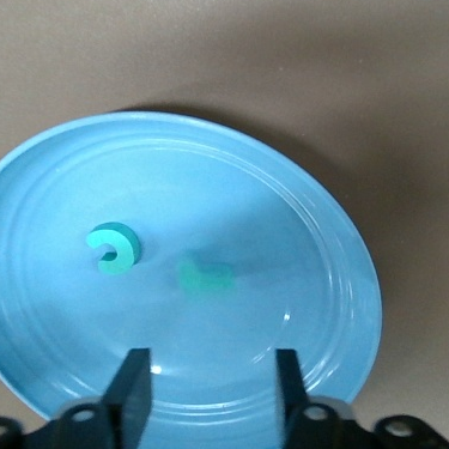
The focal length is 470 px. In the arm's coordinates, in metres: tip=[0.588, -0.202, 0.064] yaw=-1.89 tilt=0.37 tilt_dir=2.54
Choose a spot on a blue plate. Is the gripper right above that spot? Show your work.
Blue plate: at (11, 217)
Going straight down, the gripper lands at: (232, 272)
Offset right in the image ≈ -0.100 m
Offset up in the image ≈ 0.030 m
Image right, in the arm's axes = (cos(yaw), sin(yaw)) = (cos(-1.89), sin(-1.89)) = (-0.314, -0.949)
Image up, in the arm's axes = (-sin(yaw), cos(yaw)) = (0.949, -0.314)
Move = offset right × image right + offset up × image up = -0.100 × (-0.314, -0.949) + 0.030 × (0.949, -0.314) = (0.060, 0.085) m
Target = tip + move = (0.588, -0.202) + (0.060, 0.085) = (0.648, -0.117) m
Distance to move = √(0.060² + 0.085²) = 0.104 m
Lined up (within 0.02 m)? 0.104 ≥ 0.02, so no
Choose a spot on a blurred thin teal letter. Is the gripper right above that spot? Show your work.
Blurred thin teal letter: at (204, 278)
Going straight down, the gripper lands at: (232, 272)
Offset right in the image ≈ -0.013 m
Offset up in the image ≈ -0.004 m
Image right, in the arm's axes = (cos(yaw), sin(yaw)) = (cos(-1.89), sin(-1.89)) = (-0.314, -0.949)
Image up, in the arm's axes = (-sin(yaw), cos(yaw)) = (0.949, -0.314)
Move = offset right × image right + offset up × image up = -0.013 × (-0.314, -0.949) + (-0.004) × (0.949, -0.314) = (0.000, 0.014) m
Target = tip + move = (0.588, -0.202) + (0.000, 0.014) = (0.588, -0.188) m
Distance to move = √(0.000² + 0.014²) = 0.014 m
Lined up (within 0.02 m)? 0.014 < 0.02, so yes
